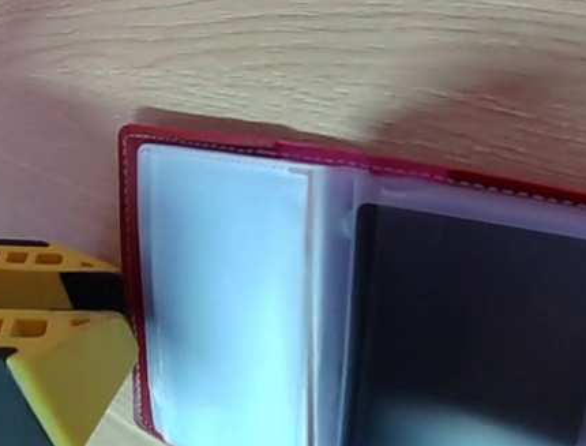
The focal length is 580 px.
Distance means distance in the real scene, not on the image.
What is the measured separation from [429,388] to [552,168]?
0.050 m

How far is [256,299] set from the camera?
0.453ft

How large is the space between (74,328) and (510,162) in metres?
0.112

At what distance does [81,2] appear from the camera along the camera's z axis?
179 millimetres

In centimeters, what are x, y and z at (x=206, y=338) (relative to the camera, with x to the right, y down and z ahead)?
(-2.3, 3.1, 15.2)

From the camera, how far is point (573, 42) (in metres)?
0.092

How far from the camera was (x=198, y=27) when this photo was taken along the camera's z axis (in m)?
0.147

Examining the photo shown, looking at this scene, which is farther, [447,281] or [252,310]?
[252,310]

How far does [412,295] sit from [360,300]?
0.042 feet

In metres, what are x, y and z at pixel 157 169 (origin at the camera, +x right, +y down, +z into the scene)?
(-0.037, -0.014, 0.153)

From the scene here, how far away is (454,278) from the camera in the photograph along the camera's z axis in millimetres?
105

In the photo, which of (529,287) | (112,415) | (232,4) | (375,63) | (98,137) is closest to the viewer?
(529,287)

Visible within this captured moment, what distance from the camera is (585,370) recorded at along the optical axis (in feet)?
0.299

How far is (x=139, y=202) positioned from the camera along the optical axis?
0.160 meters

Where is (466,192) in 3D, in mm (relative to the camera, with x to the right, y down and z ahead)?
(32, -6, 103)

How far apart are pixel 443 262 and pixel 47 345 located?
0.095 m

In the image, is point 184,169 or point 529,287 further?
point 184,169

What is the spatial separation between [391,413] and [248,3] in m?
0.102

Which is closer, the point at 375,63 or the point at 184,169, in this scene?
the point at 375,63

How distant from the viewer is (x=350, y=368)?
0.123 metres

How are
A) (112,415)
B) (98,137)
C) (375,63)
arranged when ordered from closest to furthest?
1. (375,63)
2. (98,137)
3. (112,415)

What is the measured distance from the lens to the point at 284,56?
0.132 m

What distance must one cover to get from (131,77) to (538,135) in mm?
120
